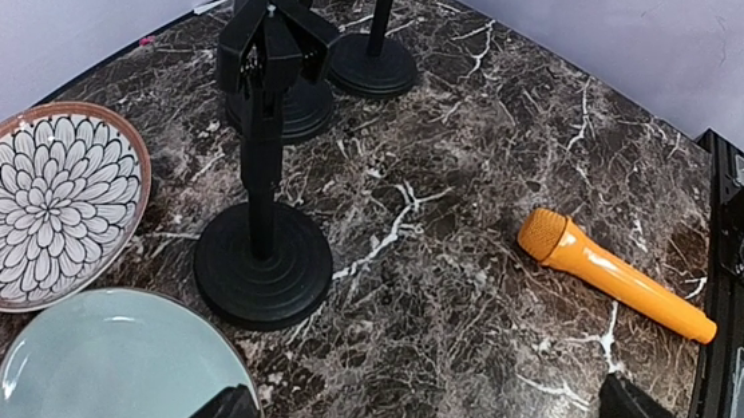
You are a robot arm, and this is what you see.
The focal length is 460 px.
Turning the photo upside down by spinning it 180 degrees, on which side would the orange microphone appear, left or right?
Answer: left
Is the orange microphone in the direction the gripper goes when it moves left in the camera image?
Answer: no
